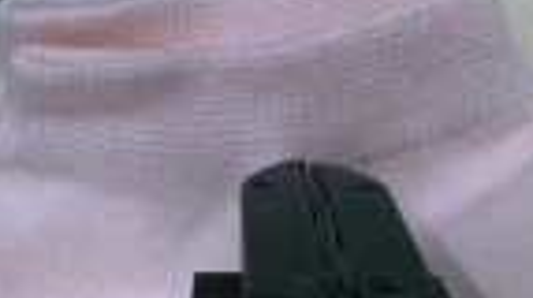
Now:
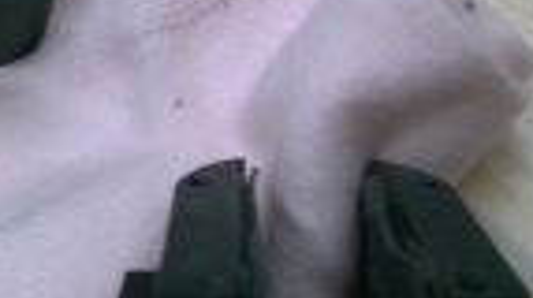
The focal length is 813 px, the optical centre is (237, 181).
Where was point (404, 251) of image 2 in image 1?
on the gripper
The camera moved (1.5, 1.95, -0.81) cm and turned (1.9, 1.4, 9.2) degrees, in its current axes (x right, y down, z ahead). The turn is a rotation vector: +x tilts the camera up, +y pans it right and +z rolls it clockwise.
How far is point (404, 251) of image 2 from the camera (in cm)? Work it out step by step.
Match in image 1: it moves with the camera, so can't triangulate
Depth by eye ≈ 7.8 cm
